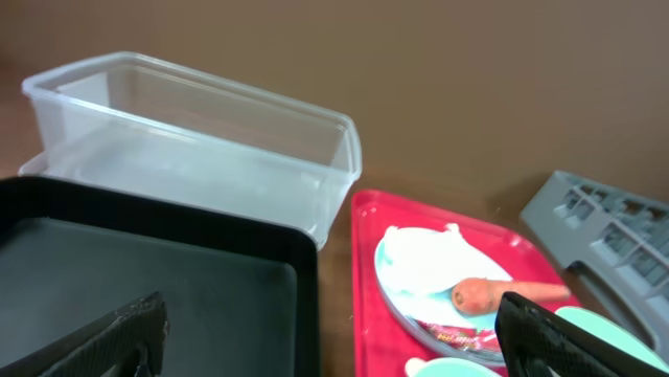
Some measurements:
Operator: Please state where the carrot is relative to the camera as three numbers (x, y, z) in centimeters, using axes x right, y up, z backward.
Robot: (14.3, -10.4, -34.0)
